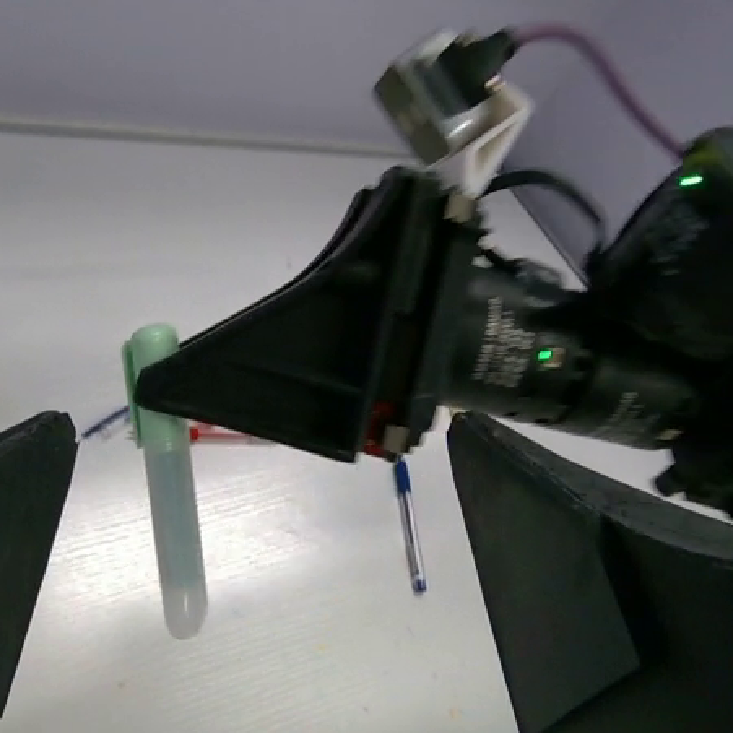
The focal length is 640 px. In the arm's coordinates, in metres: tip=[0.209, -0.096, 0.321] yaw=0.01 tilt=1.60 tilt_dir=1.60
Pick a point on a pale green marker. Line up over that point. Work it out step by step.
Pale green marker: pixel (169, 517)
Where the gripper would land: (91, 710)
Gap right in the picture ≈ -0.002 m
Gap up in the picture ≈ 0.023 m
Picture right, in the arm's axes = (cos(yaw), sin(yaw)) = (cos(0.01), sin(0.01)) = (1.000, 0.010)
Picture up, in the arm's axes = (-sin(yaw), cos(yaw)) = (-0.010, 1.000)
Move = gap right × picture right + gap up × picture up = -0.002 × (1.000, 0.010) + 0.023 × (-0.010, 1.000) = (-0.002, 0.023) m
New position = tip + move = (0.209, -0.096) + (-0.002, 0.023) = (0.207, -0.073) m
Distance to move = √((-0.002)² + 0.023²) = 0.023 m
Already lined up (within 0.02 m)? 0.023 ≥ 0.02, so no
